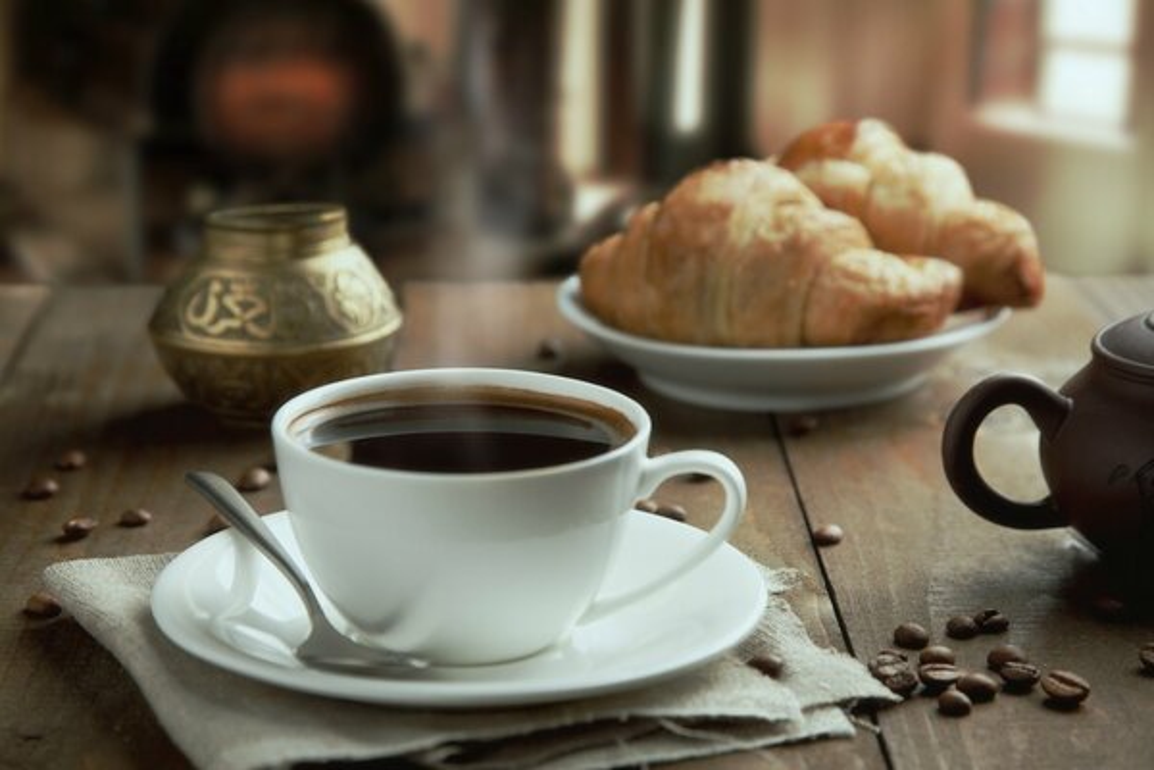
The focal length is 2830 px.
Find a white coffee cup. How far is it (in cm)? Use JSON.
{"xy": [477, 520], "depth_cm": 70.6}
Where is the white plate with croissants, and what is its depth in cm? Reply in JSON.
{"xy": [804, 274], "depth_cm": 101.3}
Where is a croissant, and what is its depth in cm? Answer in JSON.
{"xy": [760, 268], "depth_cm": 101.5}
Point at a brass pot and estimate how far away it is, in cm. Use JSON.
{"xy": [274, 310], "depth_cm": 98.3}
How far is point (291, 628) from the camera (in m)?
0.746
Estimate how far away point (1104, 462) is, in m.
0.799
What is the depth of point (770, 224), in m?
1.025
